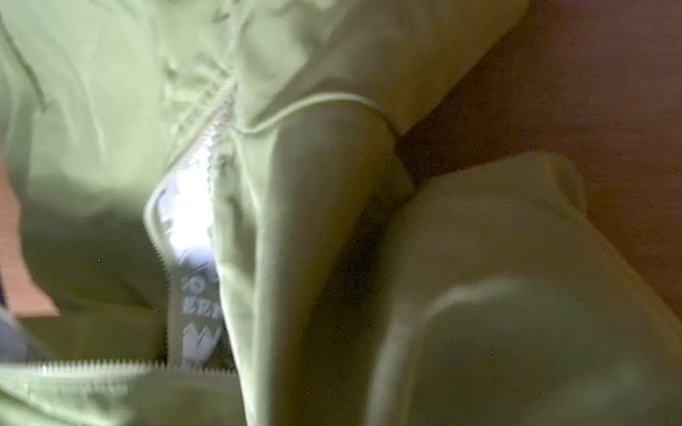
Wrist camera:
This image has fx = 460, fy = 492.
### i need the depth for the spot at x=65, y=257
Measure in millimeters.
321 millimeters

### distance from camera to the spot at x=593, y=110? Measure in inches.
6.1 inches

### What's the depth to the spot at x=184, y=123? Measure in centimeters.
24.2 centimeters

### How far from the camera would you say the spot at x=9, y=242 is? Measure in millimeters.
523 millimeters

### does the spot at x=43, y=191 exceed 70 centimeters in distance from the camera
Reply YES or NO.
NO

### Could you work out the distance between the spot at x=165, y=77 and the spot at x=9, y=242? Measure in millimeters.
414 millimeters

